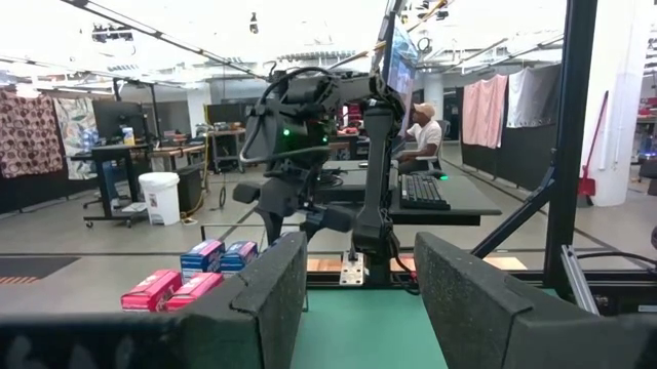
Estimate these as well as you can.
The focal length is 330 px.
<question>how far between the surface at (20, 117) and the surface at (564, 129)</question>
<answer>About 20 feet</answer>
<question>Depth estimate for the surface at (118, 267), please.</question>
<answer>About 9 feet</answer>
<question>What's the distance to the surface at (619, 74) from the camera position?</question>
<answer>About 11 feet</answer>
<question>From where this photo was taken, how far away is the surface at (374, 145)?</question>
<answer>About 2 feet</answer>
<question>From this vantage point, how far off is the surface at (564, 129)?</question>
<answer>About 2 feet</answer>
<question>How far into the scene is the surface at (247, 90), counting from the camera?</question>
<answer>About 18 feet</answer>
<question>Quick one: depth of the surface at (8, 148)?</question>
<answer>About 14 feet</answer>
